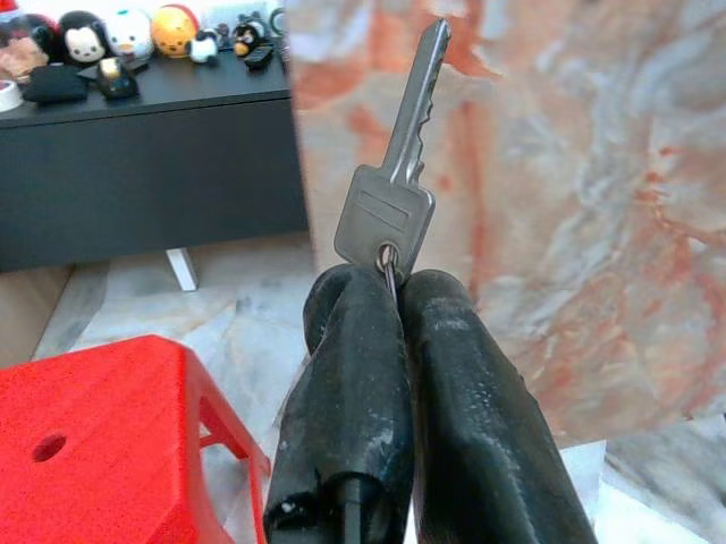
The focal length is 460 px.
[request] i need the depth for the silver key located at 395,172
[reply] Maybe 10.4 centimeters.
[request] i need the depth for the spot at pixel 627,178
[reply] Maybe 38.5 centimeters.
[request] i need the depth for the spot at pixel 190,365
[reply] Maybe 55.2 centimeters.
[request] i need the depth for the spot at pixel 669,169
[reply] Maybe 38.9 centimeters.
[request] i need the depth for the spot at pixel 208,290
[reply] Maybe 124.1 centimeters.
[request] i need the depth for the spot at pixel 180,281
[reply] Maybe 120.9 centimeters.
